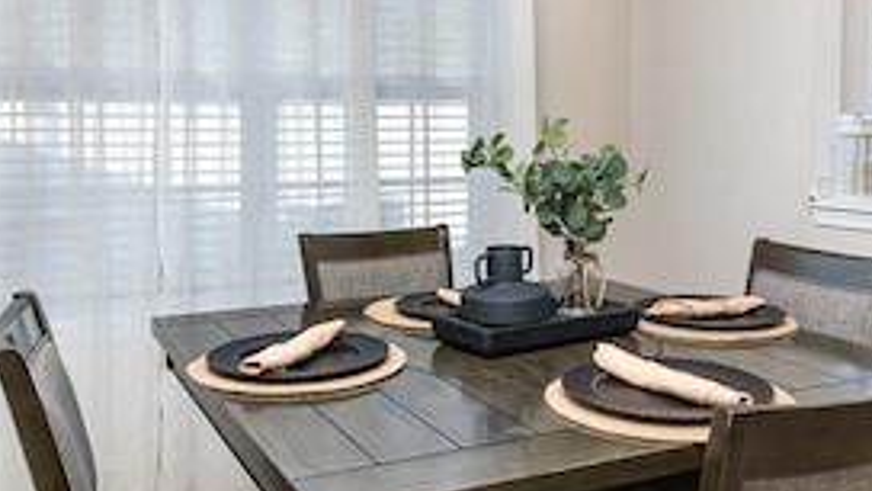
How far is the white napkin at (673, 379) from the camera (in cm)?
157.9
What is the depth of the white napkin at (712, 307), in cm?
220.5
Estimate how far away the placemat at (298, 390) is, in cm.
167.3
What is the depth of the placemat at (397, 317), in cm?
222.5
